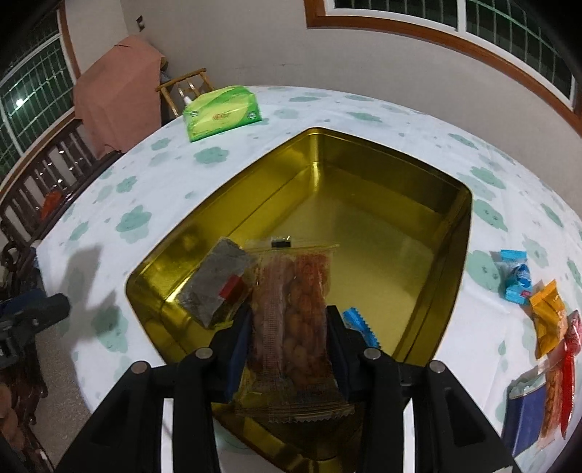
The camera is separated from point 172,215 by 23.1 centimeters.
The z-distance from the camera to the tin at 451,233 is 16.4 centimeters.
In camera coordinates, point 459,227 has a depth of 14.6 centimeters.
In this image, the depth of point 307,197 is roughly 22.0 centimeters.
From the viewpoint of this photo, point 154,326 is 12.7 centimeters away.
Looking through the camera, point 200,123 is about 31.6 centimeters away.
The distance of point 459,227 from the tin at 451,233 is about 2.0 centimeters.
